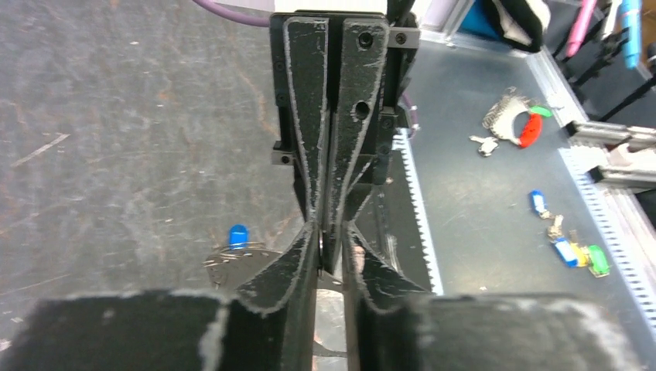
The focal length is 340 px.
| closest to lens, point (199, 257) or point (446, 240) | point (199, 257) |
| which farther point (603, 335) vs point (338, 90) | point (338, 90) |
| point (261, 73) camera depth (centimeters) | 58 |
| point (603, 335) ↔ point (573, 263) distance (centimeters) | 62 |
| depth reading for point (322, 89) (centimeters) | 16 |
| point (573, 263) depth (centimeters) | 52 |
